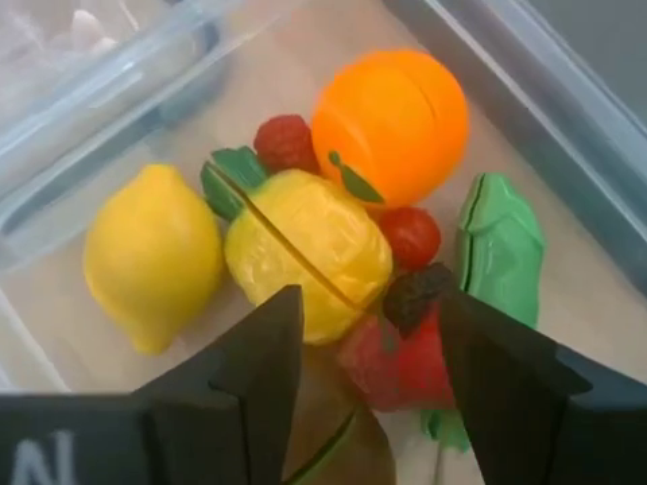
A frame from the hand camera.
What is the distance between the camera and the spot at (x=595, y=113)? Answer in a sentence.
Seen from the camera, the spot at (x=595, y=113) lies at a depth of 4.8 in.
What's the distance from my viewpoint to the spot at (x=57, y=249)? Answer in a sentence.
In camera coordinates, the spot at (x=57, y=249) has a depth of 6.7 in.
Is the spot at (x=204, y=344) further away from the camera than the lemon at (x=152, y=256)? Return a boolean.
True
Does the tub at (x=604, y=202) fall at a range of less than 2.2 in from the camera? Return a boolean.
False
